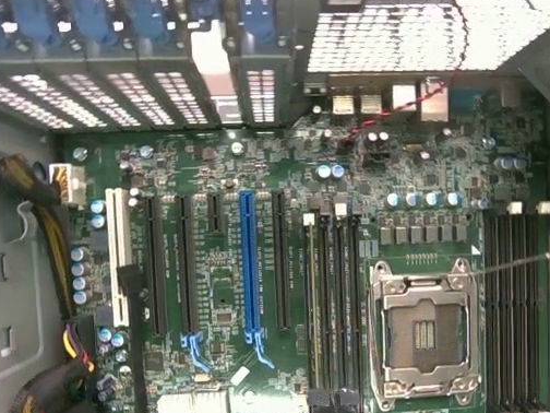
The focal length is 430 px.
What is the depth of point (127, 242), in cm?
27.1
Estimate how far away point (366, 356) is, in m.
0.293
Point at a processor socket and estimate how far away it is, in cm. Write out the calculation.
Position in the image: (423, 337)
Edges: (421, 274), (425, 395)
Size in pixels = √((425 − 421)² + (395 − 274)²) = 121 px
True size ≈ 8.3 cm
Depth = focal length × true size / size in pixels = 430 × 8.3 / 121 = 29.5 cm
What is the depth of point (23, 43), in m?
0.165
